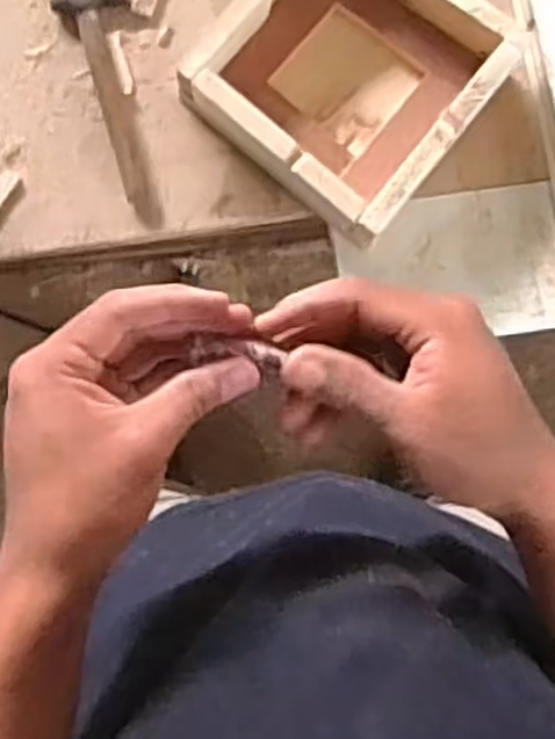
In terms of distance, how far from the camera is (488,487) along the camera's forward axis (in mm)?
388

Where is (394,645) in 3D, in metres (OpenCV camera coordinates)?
(0.049, 0.115, 0.407)

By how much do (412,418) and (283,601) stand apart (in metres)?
0.115

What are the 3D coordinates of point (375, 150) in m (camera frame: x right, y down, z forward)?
(0.078, -0.174, 0.686)

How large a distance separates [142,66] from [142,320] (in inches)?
14.93

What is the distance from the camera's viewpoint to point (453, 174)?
2.346ft

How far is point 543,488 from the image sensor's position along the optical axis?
0.393 m

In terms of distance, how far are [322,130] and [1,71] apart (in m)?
0.265

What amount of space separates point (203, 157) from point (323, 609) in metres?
0.398

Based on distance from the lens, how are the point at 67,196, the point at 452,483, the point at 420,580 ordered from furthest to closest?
the point at 67,196 > the point at 420,580 > the point at 452,483

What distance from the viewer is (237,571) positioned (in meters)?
0.475

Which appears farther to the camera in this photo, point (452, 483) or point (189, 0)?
point (189, 0)

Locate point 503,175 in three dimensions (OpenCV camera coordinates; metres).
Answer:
(0.185, -0.160, 0.717)

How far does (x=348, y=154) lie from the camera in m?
0.689

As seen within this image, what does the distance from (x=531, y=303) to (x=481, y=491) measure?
357 millimetres

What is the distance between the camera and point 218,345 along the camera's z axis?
40.6 centimetres

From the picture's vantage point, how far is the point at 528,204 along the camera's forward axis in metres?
0.713

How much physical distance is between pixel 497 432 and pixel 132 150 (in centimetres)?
41.4

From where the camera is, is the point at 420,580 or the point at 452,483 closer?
the point at 452,483

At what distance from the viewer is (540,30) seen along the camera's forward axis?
686 millimetres

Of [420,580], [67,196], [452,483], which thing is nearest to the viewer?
[452,483]

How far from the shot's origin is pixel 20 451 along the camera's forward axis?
0.380 metres
